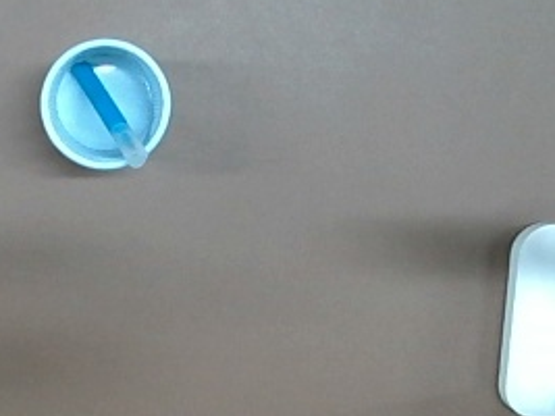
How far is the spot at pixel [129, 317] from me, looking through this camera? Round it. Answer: 67 cm
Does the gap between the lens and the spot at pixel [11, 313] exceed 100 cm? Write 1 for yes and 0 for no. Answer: 0
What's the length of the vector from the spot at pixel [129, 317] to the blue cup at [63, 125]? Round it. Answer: 17 cm
